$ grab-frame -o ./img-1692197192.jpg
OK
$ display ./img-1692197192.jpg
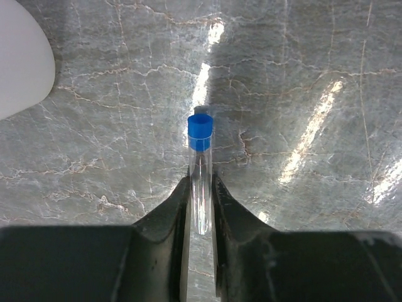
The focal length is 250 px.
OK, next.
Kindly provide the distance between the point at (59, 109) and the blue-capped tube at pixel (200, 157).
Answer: Close to 90 mm.
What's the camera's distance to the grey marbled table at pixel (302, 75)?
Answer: The grey marbled table at pixel (302, 75) sits about 112 mm away.
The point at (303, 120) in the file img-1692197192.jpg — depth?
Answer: Maybe 122 mm.
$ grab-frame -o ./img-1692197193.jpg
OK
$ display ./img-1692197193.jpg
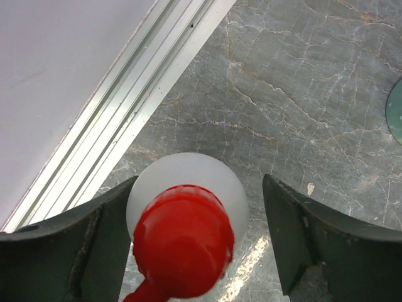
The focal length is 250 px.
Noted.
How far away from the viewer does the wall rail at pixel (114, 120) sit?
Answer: 214 mm from the camera.
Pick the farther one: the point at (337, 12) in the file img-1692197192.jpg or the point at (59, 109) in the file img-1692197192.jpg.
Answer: The point at (59, 109) in the file img-1692197192.jpg is the more distant one.
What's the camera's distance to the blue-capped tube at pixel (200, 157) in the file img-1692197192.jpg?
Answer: Depth: 131 mm.
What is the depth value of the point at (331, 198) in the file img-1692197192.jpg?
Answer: Roughly 143 mm from the viewpoint.
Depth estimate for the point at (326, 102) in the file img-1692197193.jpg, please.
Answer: The point at (326, 102) in the file img-1692197193.jpg sits about 215 mm away.
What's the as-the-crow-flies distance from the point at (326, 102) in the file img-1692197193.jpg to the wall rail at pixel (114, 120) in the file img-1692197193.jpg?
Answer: Looks like 187 mm.
